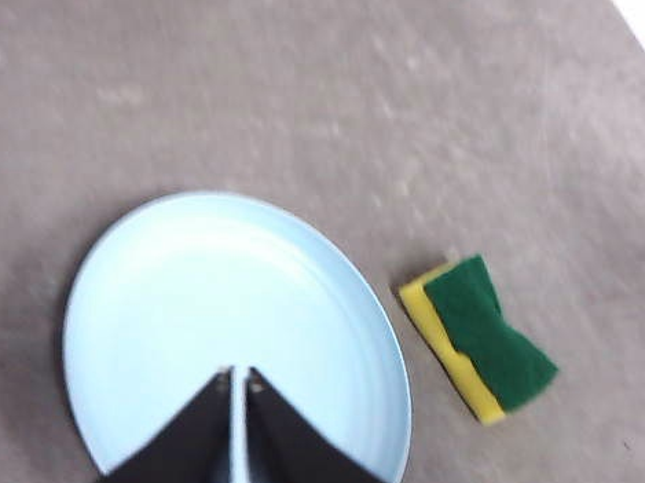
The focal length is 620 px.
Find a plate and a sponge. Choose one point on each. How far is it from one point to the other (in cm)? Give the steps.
Plate: pixel (202, 282), depth ≈ 35.8 cm
Sponge: pixel (495, 368), depth ≈ 41.1 cm
Gap across the image ≈ 19.8 cm
Depth gap = 41.1 − 35.8 = 5.3 cm
Distance = √(gap across the image² + depth gap²) = √(19.8² + 5.3²) = 20.5 cm
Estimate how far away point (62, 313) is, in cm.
31.6
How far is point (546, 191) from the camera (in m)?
0.603
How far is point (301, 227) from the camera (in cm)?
39.3
